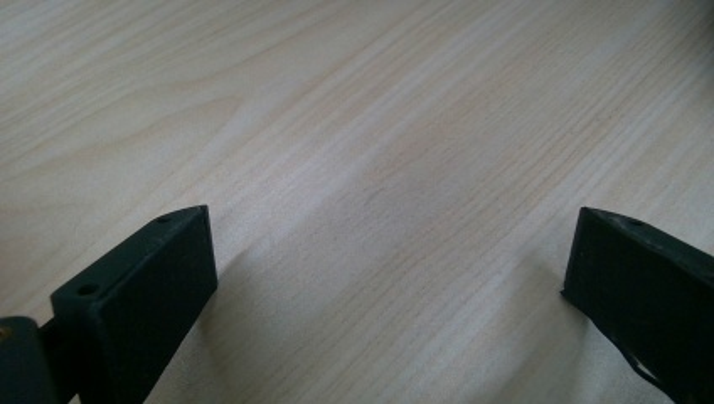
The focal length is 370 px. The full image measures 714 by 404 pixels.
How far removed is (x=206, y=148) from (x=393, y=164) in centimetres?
6.1

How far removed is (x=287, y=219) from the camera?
107 mm

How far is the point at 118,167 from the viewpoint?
0.116 m

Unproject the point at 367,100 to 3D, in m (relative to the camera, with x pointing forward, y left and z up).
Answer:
(0.126, -0.004, 0.035)

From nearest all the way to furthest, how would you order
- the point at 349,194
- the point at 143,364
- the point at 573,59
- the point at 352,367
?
the point at 143,364
the point at 352,367
the point at 349,194
the point at 573,59

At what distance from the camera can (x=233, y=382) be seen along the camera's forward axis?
0.089 m

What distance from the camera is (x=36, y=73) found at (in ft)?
0.440

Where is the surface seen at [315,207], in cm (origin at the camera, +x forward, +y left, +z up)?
(10.9, 1.2, -0.2)

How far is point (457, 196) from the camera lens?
0.360ft

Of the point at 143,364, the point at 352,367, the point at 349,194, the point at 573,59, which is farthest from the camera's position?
the point at 573,59

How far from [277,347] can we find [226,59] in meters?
0.104

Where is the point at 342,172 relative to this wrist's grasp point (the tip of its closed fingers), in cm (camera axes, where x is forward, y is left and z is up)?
(0.0, 1.4, 1.7)

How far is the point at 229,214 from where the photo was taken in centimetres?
10.8

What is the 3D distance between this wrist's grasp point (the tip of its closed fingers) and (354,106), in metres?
0.043

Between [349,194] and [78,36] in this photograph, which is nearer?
[349,194]

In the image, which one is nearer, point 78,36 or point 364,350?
point 364,350

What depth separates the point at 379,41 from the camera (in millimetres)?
138

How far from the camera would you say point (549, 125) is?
0.121 metres

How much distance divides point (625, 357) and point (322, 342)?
7.5 cm

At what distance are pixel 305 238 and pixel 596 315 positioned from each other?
0.239ft

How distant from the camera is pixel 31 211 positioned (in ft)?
0.360

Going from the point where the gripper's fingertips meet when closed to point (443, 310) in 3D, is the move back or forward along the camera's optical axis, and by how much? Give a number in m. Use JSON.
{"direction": "back", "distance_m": 0.018}

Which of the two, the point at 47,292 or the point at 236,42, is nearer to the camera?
the point at 47,292

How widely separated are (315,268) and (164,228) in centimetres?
4.2

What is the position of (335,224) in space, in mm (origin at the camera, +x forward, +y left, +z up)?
(106, 6, -7)

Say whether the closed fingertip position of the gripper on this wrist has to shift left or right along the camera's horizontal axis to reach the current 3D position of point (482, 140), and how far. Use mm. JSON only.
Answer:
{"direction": "right", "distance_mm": 31}

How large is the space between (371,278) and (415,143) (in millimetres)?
46
